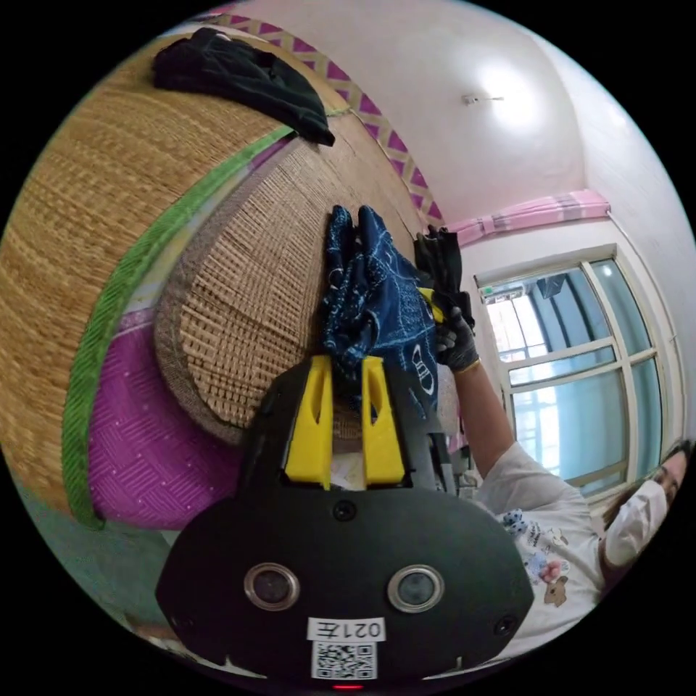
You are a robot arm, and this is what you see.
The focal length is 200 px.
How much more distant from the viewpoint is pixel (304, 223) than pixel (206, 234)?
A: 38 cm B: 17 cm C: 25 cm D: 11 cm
D: 11 cm
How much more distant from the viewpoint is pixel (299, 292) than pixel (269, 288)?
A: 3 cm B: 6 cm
A: 3 cm
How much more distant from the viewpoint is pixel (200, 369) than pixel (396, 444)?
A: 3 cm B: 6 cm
A: 3 cm
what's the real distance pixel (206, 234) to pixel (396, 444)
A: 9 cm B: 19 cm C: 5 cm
B: 19 cm
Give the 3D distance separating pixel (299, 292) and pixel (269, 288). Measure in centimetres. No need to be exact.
4 cm.
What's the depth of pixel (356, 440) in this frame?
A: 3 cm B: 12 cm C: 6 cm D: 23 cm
D: 23 cm
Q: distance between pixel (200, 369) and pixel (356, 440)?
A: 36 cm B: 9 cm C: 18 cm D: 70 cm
C: 18 cm
